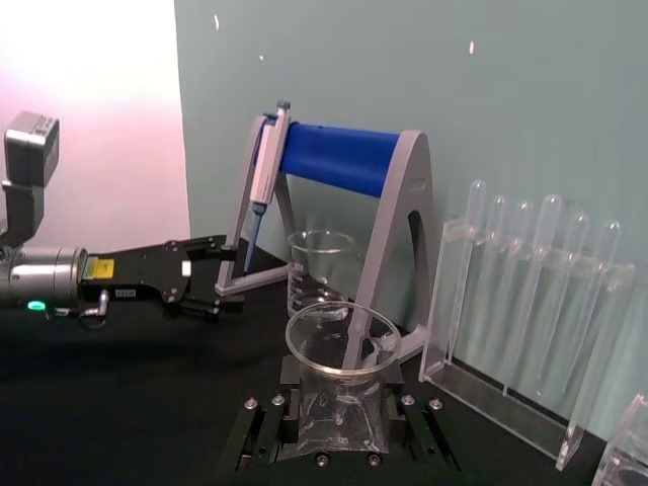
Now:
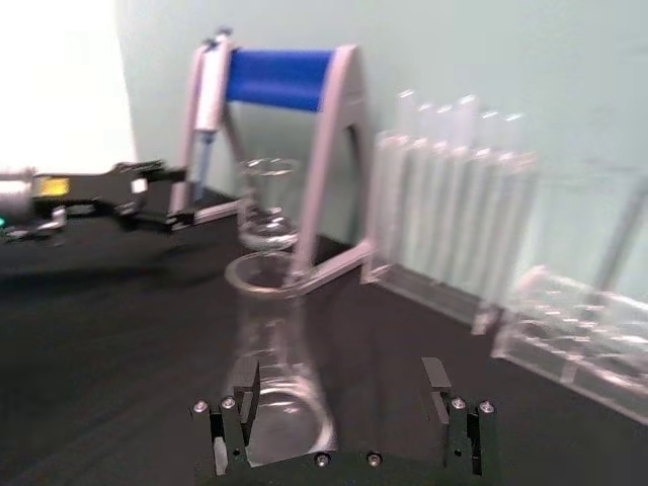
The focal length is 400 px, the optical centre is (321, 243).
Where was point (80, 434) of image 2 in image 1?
out of view
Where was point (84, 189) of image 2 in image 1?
[130, 273]
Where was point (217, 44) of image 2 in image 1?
[275, 118]
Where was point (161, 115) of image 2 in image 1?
[218, 173]
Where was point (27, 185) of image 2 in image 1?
[75, 269]
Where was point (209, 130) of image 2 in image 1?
[263, 202]
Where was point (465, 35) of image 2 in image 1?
[547, 123]
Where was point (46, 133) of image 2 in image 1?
[111, 185]
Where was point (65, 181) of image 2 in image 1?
[111, 263]
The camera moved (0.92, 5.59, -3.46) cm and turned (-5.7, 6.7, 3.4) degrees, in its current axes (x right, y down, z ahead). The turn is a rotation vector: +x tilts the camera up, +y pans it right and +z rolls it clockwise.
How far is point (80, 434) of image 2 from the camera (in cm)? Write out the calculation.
Match in image 1: out of view, so can't triangulate
Estimated depth ≈ 28.8 cm
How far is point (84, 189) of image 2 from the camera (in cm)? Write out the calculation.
Match in image 1: (130, 273)
Lens distortion: small
Without the rotation = (130, 273) rotated by (5.7, -6.7, -3.4) degrees = (71, 247)
Parallax in y = 247 - 189 = 58 px
Pixels from centre = 247 - 243 = 4 px
Depth = (focal length * move down - pixels from centre * move ahead) / parallax = (400 * 5.59 - 4 * (-3.46)) / 58 = (2236 - (-13.84)) / 58 = 2249.84 / 58 = 38.8 cm
